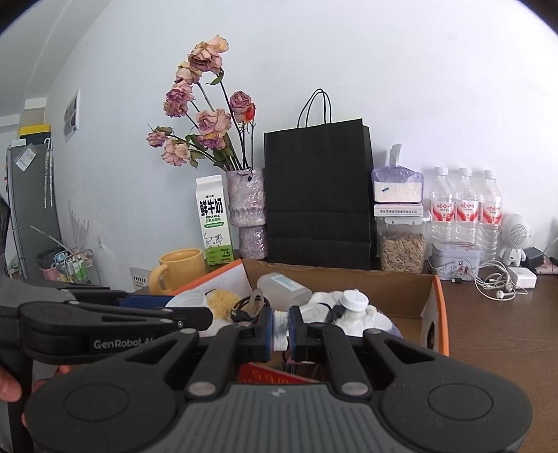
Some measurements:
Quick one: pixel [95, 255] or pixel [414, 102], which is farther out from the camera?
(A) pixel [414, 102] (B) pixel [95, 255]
B
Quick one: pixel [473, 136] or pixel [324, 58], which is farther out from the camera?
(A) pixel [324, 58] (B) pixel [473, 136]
A
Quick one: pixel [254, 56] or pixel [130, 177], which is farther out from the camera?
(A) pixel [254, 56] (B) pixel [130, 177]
B
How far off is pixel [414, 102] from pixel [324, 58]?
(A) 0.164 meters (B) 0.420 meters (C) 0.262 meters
C
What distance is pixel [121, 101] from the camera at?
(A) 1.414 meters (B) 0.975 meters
B
